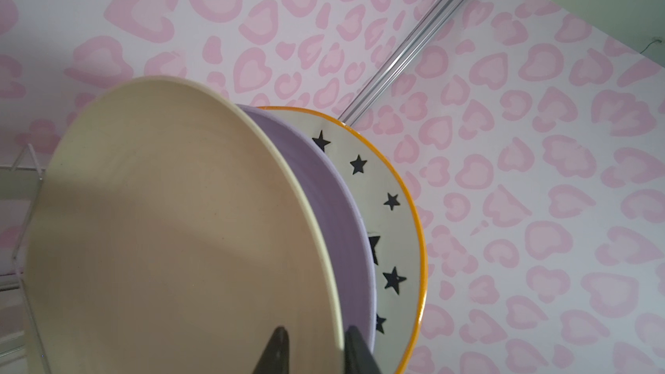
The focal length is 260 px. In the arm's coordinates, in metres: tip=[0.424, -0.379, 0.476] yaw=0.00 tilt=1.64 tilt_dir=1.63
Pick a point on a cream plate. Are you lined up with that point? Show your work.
Cream plate: pixel (378, 189)
Going straight down, the gripper lands at: (312, 343)
Offset right in the picture ≈ 0.022 m
Offset up in the picture ≈ 0.096 m
Picture right, in the arm's axes = (cos(yaw), sin(yaw)) = (cos(0.00), sin(0.00)) = (1.000, 0.000)
Picture up, in the arm's axes = (-sin(yaw), cos(yaw)) = (0.000, 1.000)
Move = offset right × picture right + offset up × picture up = 0.022 × (1.000, 0.000) + 0.096 × (0.000, 1.000) = (0.022, 0.096) m
New position = tip + move = (0.424, -0.379) + (0.022, 0.096) = (0.446, -0.283) m
Distance to move = √(0.022² + 0.096²) = 0.098 m
Lined up (within 0.02 m)? 0.098 ≥ 0.02, so no
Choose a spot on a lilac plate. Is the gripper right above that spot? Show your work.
Lilac plate: pixel (328, 194)
Going straight down, the gripper lands at: (312, 343)
Offset right in the picture ≈ -0.016 m (as if seen from straight overhead; perspective puts the point's pixel right of the landing spot)
Offset up in the picture ≈ 0.049 m
Picture right, in the arm's axes = (cos(yaw), sin(yaw)) = (cos(0.00), sin(0.00)) = (1.000, 0.000)
Picture up, in the arm's axes = (-sin(yaw), cos(yaw)) = (0.000, 1.000)
Move = offset right × picture right + offset up × picture up = -0.016 × (1.000, 0.000) + 0.049 × (0.000, 1.000) = (-0.016, 0.049) m
New position = tip + move = (0.424, -0.379) + (-0.016, 0.049) = (0.408, -0.330) m
Distance to move = √((-0.016)² + 0.049²) = 0.052 m
Lined up (within 0.02 m)? 0.052 ≥ 0.02, so no
